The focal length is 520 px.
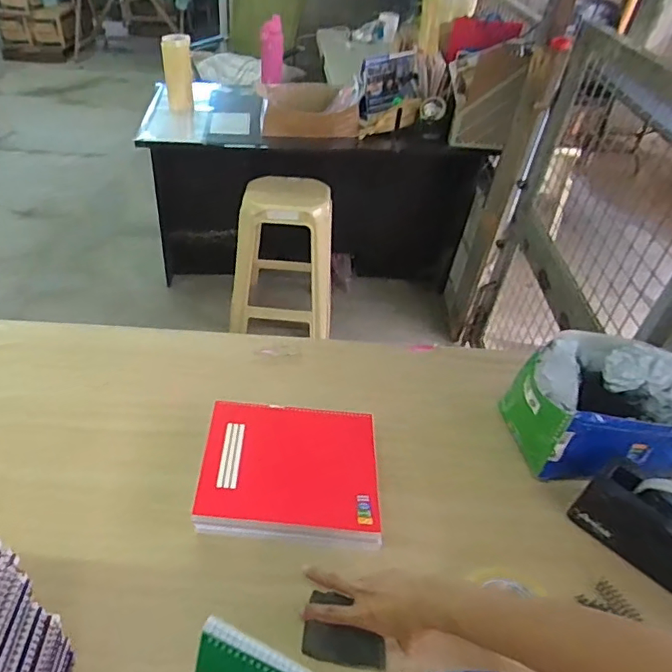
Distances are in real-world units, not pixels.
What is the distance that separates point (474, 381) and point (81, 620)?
2.442 feet

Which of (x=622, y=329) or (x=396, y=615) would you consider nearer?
(x=396, y=615)

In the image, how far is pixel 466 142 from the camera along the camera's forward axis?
87.66 inches

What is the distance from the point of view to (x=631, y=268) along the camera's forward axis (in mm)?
1417

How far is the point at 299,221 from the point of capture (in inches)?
84.78

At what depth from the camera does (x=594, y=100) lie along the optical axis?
172.9cm

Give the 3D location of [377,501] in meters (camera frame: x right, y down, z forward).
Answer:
(0.053, 0.231, 0.742)

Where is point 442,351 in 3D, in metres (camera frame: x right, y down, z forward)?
(0.200, 0.030, 1.059)

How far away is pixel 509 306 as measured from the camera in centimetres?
232.0

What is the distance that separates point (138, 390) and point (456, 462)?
558 millimetres

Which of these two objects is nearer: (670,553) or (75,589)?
(75,589)

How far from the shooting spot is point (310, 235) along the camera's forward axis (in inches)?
85.71

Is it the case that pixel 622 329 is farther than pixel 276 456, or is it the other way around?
pixel 622 329

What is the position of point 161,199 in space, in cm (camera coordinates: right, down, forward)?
(-88.9, -68.9, 253.6)

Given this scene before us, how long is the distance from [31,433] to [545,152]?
1.894 meters

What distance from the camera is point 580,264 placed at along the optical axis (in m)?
1.686

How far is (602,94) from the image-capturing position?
168.2 centimetres

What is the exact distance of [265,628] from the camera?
0.619 meters

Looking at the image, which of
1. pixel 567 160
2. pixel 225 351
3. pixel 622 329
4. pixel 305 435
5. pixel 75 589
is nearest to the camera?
pixel 75 589

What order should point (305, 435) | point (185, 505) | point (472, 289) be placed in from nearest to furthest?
1. point (185, 505)
2. point (305, 435)
3. point (472, 289)

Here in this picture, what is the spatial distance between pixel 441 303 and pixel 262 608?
2.454 metres

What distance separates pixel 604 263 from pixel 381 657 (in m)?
1.304

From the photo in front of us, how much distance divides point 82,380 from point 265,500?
0.408 m
